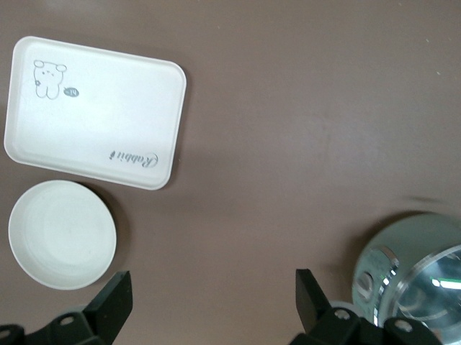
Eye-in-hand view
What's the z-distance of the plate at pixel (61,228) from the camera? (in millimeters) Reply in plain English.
The distance from the camera to the plate at pixel (61,228) is 513 millimetres.
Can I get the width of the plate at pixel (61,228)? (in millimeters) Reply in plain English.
The plate at pixel (61,228) is roughly 192 millimetres across.
